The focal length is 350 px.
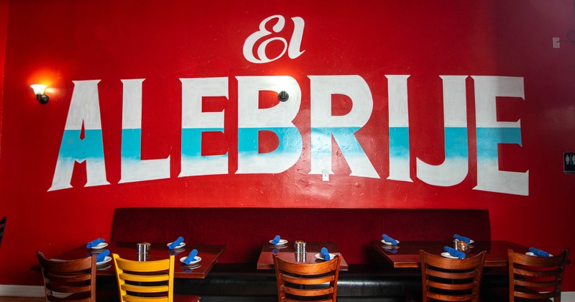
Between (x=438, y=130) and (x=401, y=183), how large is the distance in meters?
0.72

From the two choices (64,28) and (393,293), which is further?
(64,28)

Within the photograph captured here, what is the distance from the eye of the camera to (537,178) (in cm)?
380

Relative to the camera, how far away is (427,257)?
8.54ft

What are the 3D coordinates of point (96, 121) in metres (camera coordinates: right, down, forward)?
(-2.18, -0.34, 3.98)

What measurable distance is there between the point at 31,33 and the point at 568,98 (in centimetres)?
620

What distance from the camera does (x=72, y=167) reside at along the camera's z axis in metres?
3.98

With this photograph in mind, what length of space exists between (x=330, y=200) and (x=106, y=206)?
8.30 ft

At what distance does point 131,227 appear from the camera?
12.4 feet

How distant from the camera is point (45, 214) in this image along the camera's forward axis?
13.1 feet

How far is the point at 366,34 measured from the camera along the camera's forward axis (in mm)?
3947

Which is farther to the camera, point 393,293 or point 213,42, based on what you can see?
point 213,42

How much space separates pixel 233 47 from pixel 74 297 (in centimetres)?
283

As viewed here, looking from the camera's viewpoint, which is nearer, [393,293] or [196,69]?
[393,293]

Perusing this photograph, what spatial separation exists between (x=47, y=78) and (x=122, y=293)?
297cm

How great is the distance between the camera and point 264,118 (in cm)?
390

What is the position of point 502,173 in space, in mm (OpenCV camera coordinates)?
(2347, 247, 3805)

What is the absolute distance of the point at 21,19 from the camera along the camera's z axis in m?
4.13

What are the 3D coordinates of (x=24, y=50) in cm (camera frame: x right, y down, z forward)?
(-310, -118, 412)

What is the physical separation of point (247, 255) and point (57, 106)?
2.79 m

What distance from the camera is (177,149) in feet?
12.8
